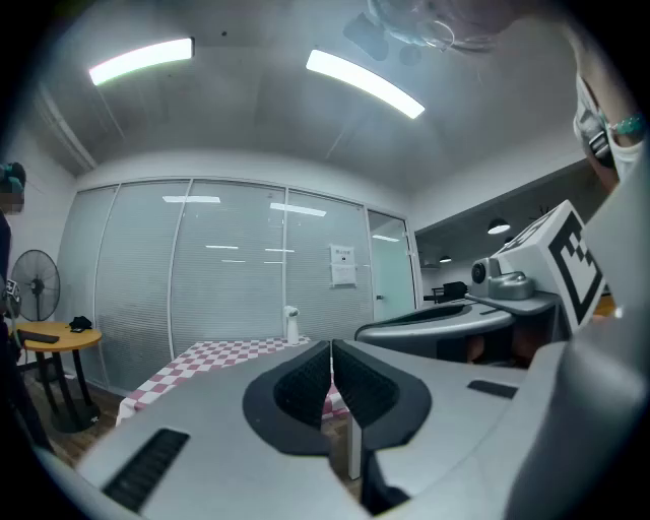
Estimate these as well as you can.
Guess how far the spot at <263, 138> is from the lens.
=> 5.6 ft.
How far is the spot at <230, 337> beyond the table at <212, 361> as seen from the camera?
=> 1.5 ft.
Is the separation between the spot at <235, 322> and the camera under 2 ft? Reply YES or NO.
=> NO.
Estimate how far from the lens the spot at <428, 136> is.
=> 6.3 ft.
